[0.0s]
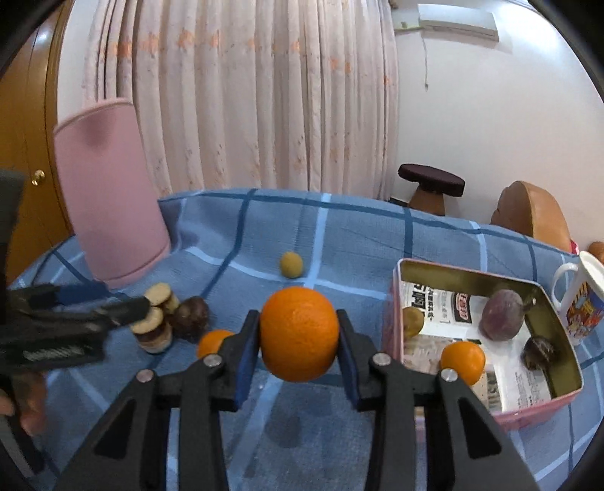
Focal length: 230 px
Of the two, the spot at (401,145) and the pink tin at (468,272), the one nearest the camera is the pink tin at (468,272).
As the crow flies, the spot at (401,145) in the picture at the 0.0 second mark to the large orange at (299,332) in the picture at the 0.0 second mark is 262 cm.
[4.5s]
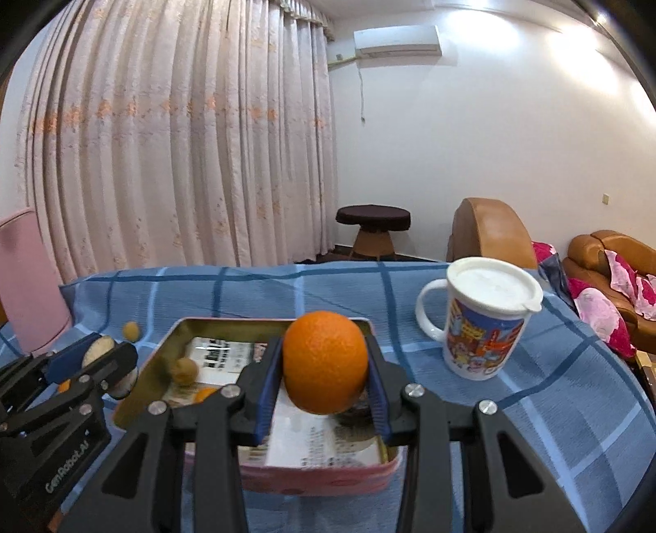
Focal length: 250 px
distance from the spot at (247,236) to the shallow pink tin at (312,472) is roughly 155 cm
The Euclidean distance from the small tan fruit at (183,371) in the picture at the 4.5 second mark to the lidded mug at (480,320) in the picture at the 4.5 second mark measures 26 cm.
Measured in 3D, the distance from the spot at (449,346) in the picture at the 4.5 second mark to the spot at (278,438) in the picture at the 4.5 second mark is 18 cm.
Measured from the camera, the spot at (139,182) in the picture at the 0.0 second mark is 23 cm away.
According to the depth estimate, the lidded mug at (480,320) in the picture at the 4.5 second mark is 17 cm from the camera.
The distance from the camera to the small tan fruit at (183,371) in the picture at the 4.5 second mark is 20 cm.
